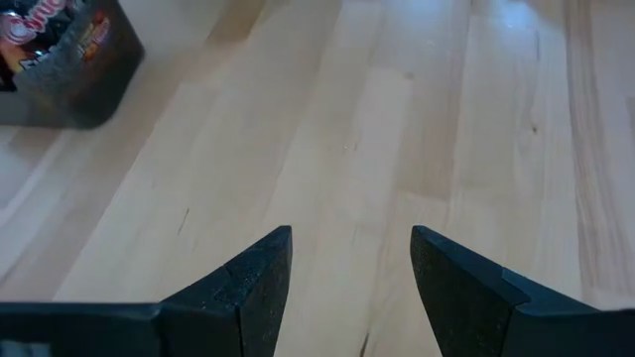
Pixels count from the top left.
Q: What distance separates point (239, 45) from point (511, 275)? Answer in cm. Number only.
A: 36.2
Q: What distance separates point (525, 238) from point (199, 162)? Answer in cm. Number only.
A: 27.9
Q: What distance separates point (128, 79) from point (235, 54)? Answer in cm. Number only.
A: 11.9
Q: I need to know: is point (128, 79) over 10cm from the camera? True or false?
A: true
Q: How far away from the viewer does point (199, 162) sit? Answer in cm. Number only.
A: 29.5
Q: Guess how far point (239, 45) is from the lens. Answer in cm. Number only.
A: 35.9
